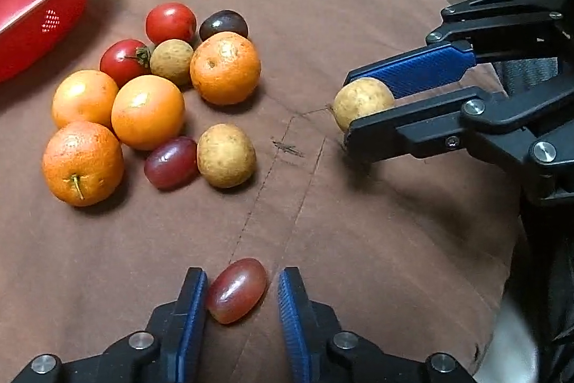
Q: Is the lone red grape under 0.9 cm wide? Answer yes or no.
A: no
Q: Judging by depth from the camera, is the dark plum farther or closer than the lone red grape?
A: farther
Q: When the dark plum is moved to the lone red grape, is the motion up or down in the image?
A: down
